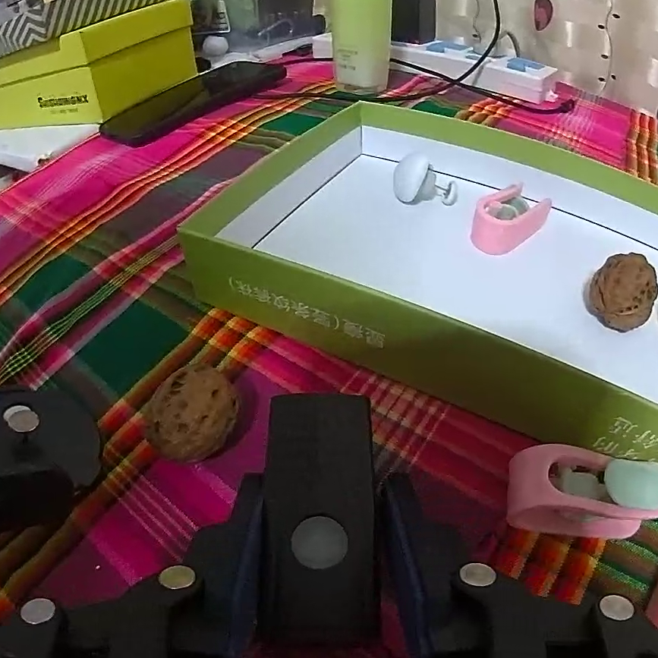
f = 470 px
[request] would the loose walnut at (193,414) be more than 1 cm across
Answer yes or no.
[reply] yes
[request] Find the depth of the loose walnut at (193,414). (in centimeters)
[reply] 12.5 cm
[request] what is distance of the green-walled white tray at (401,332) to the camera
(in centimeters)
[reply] 13.3 cm
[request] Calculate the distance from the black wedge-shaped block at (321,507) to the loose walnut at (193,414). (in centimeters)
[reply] 4.5 cm
